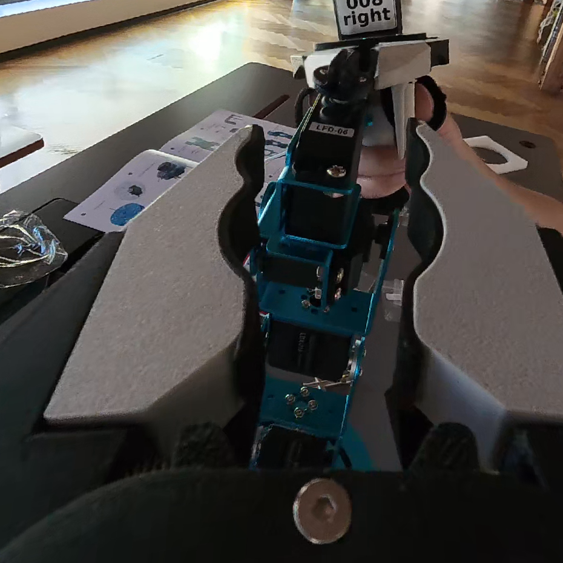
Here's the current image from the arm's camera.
Input: What distance separates the dark table seen at (29, 189) from the surface at (147, 70)? I need it in mm.
Output: About 3508 mm
Input: What distance separates the surface at (451, 74) from the surface at (460, 354)? I need it in mm.
Output: About 5099 mm
Input: What distance separates the surface at (210, 231) from the surface at (491, 399)? I need it in mm.
Output: About 56 mm
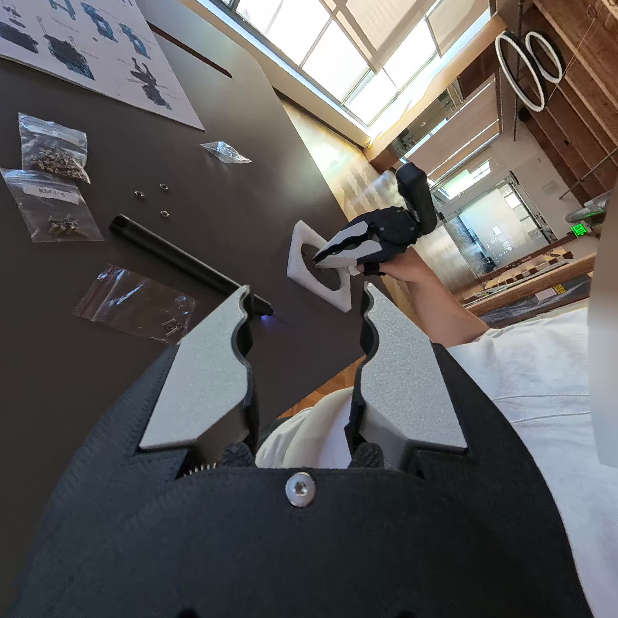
Input: What distance separates the table seen at (167, 200) from the floor seen at (351, 173)? I need it in mm.
Output: About 4885 mm
Input: What distance separates the surface at (133, 414) from the surface at (348, 269)? I need it in mm.
Output: About 372 mm
Input: What distance separates the surface at (362, 88) from the surface at (399, 378)? I need it in mm.
Output: About 6159 mm
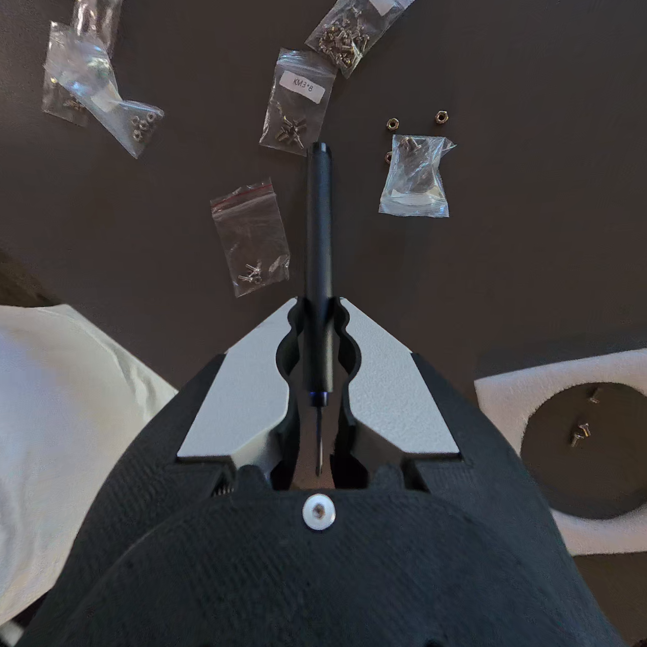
Input: What distance separates the crumpled bag seen at (414, 178) from the dark table seen at (525, 227)? I need it in mm.
Output: About 75 mm
Input: What distance separates the surface at (436, 502) from the dark screwdriver seen at (318, 245)? I need it in mm.
Output: About 129 mm
Input: What distance separates the surface at (10, 463) from the surface at (585, 197)? I need it in mm.
Output: About 427 mm
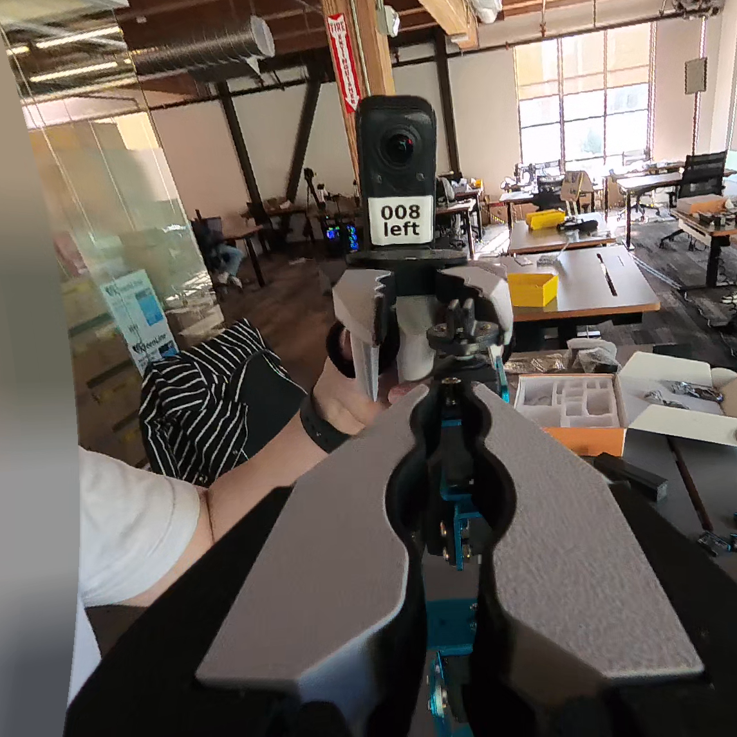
Input: What distance separates the foam tray seen at (577, 400) from the surface at (568, 690)? I need it in mm.
Output: About 1451 mm
Input: What distance separates the surface at (367, 237) from the surface at (401, 318)? I need it in mm.
Output: About 78 mm
Input: What distance separates the surface at (427, 414) from the surface at (439, 290)? I need it in mm.
Output: About 168 mm
